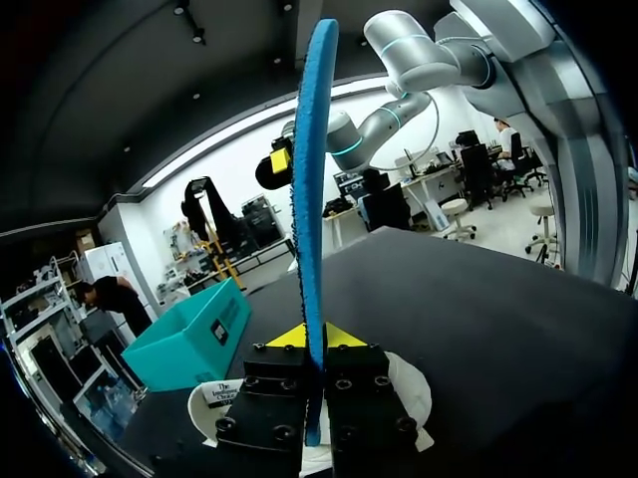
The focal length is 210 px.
<question>Compared to the point at (x=362, y=333), how much farther from the lens is the point at (x=449, y=96)?
(a) 166 cm (b) 64 cm (c) 267 cm (d) 104 cm</question>
<answer>c</answer>
<question>Compared to the thin blade located at (x=311, y=199), how much farther from the lens is the point at (x=159, y=168)?
(a) 451 cm (b) 116 cm (c) 59 cm (d) 229 cm</question>
<answer>d</answer>
<question>Compared to the point at (x=186, y=377), how much farther from the lens is the point at (x=492, y=231)?
(a) 83 cm (b) 49 cm (c) 142 cm</question>
<answer>c</answer>
<question>The thin blade located at (x=311, y=199) from the point at (x=186, y=377), distance?
(a) 51 cm (b) 24 cm (c) 107 cm (d) 11 cm</question>
<answer>a</answer>
<question>what is distance between the point at (x=159, y=168) and the point at (x=196, y=130)
(a) 150 cm (b) 79 cm</question>
<answer>b</answer>
<question>Please report the distance between the lens and the point at (x=182, y=282).
(a) 77 cm (b) 178 cm (c) 117 cm (d) 272 cm</question>
<answer>d</answer>
